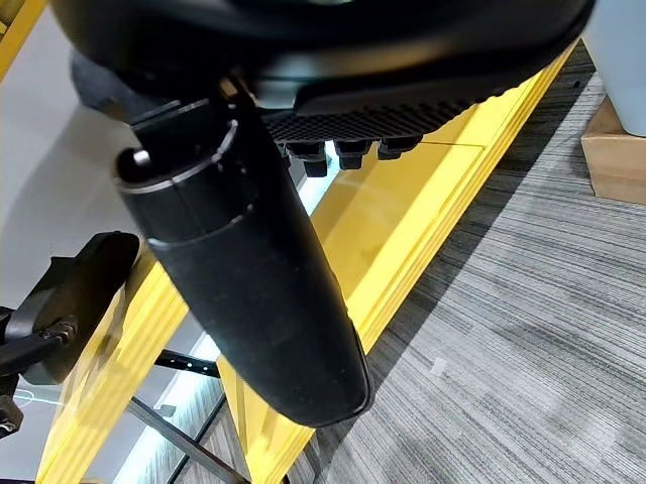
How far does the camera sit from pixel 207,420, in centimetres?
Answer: The depth is 115.2 cm.
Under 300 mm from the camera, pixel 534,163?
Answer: no
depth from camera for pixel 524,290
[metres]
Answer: 0.638 m.
